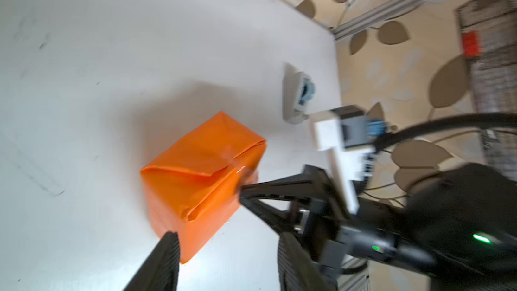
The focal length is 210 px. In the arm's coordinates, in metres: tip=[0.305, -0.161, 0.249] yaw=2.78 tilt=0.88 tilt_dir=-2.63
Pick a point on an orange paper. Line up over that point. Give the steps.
Orange paper: pixel (193, 177)
Where the gripper would land: (114, 191)
Error right in the picture ≈ 0.056 m
Error up in the picture ≈ 0.020 m
Picture right, in the arm's axes = (cos(yaw), sin(yaw)) = (cos(2.78), sin(2.78)) = (-0.935, 0.354)
Picture up, in the arm's axes = (-sin(yaw), cos(yaw)) = (-0.354, -0.935)
Move = error right × picture right + error up × picture up = 0.056 × (-0.935, 0.354) + 0.020 × (-0.354, -0.935) = (-0.059, 0.001) m
Target = tip + move = (0.305, -0.161) + (-0.059, 0.001) = (0.246, -0.160) m
Length of the move = √((-0.059)² + 0.001²) = 0.059 m
Lined up before moving (within 0.02 m)? 0.059 ≥ 0.02, so no
